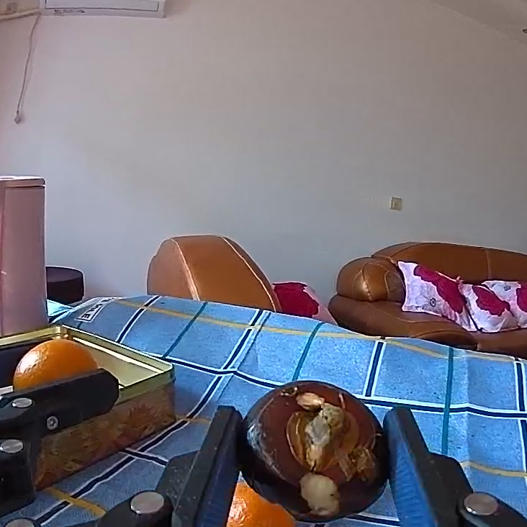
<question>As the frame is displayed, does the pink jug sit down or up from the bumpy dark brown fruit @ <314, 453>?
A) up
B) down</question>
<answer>A</answer>
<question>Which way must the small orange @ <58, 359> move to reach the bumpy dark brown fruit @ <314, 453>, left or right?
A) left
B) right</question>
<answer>B</answer>
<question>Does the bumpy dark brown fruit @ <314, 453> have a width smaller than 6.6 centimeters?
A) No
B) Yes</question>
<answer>B</answer>
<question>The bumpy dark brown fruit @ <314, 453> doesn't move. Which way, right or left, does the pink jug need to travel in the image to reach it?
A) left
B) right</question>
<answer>B</answer>
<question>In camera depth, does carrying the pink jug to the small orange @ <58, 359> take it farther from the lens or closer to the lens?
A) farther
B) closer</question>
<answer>B</answer>
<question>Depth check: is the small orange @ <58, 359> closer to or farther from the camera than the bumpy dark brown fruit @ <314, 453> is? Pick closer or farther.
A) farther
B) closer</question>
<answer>A</answer>
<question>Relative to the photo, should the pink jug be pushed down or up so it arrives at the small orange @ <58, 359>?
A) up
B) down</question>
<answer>B</answer>
